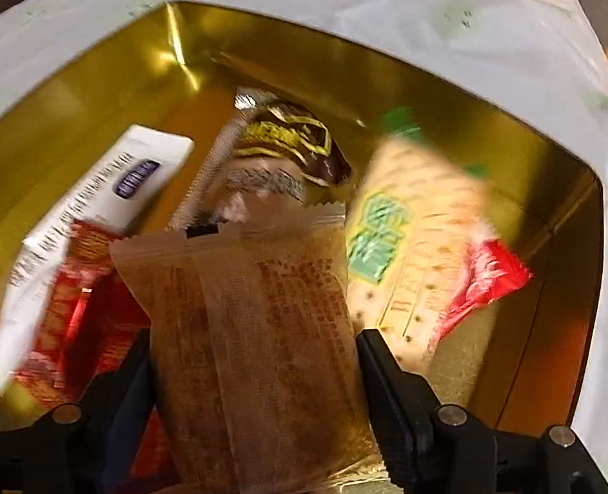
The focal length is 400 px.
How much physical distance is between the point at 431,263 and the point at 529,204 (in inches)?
3.85

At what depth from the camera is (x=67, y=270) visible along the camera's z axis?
5.58 inches

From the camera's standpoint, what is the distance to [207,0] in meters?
0.29

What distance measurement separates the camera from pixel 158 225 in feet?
0.59

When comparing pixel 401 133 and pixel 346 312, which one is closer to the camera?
pixel 346 312

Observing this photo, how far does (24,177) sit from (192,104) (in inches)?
4.38

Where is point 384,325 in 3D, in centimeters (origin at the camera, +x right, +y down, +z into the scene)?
(2.7, 2.6, 13.1)

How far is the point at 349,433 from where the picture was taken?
3.72 inches

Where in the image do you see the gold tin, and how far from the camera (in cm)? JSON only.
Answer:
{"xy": [2, 182], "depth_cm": 16.8}

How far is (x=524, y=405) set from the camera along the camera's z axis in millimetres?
134

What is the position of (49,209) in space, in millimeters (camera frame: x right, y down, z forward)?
(-138, -20, 185)

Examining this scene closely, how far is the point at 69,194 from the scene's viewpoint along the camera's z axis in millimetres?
171

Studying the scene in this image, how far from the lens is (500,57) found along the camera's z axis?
267 mm

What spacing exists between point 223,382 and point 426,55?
0.874 ft

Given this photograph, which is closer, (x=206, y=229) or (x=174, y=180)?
(x=206, y=229)

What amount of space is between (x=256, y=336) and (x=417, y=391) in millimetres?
43

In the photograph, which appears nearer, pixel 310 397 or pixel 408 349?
pixel 310 397

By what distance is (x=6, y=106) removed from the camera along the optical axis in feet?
0.73
